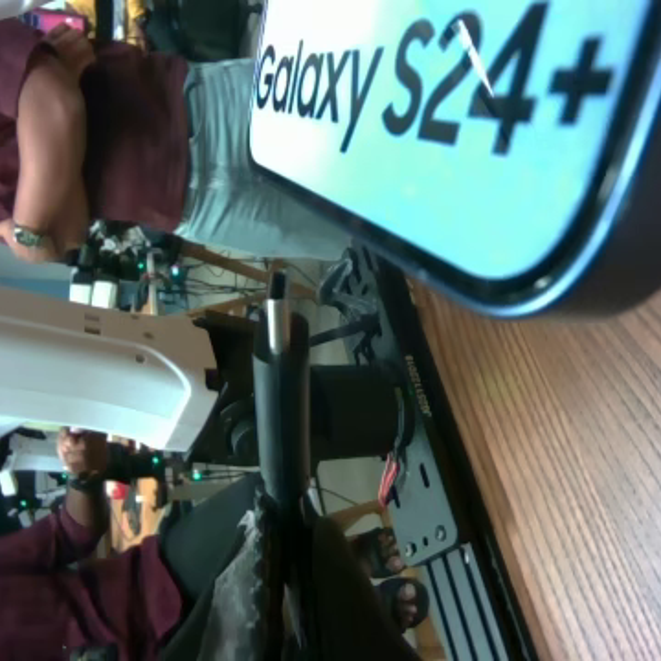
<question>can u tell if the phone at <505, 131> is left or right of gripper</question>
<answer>Easy: right.</answer>
